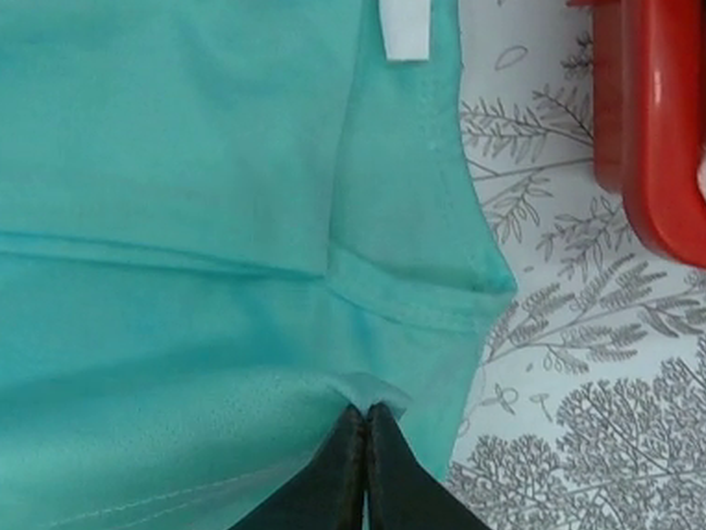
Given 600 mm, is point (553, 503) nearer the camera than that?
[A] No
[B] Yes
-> B
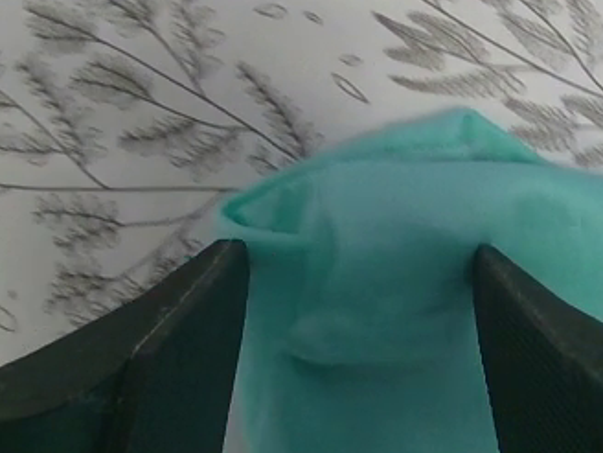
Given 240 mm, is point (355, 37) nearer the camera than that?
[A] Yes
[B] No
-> A
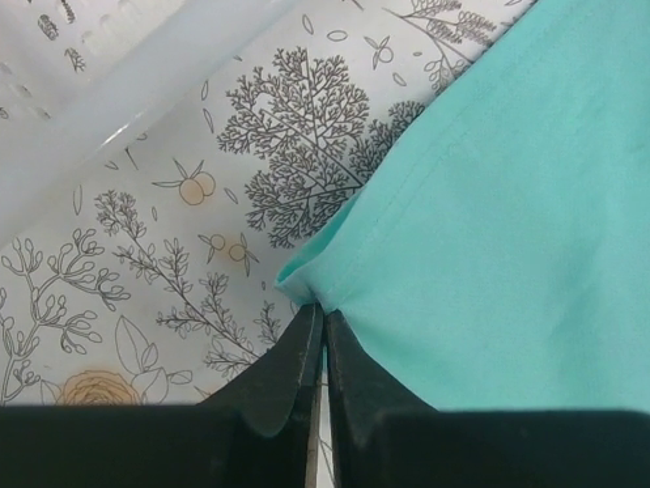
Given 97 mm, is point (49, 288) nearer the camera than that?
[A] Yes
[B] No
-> B
